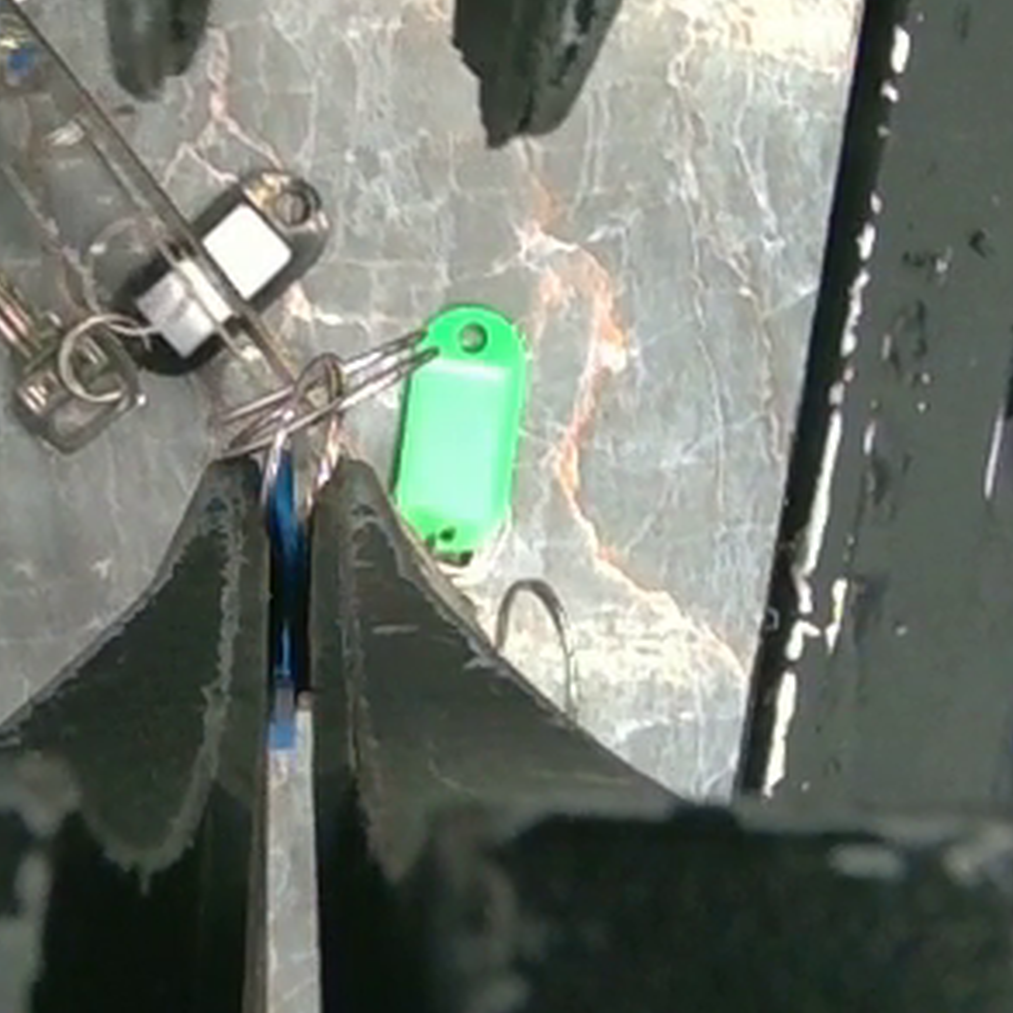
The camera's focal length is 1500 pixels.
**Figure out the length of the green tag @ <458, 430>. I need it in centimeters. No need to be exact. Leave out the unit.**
5

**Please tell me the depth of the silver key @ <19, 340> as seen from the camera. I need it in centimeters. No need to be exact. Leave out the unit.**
29

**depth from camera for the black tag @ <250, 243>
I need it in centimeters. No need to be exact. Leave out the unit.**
30

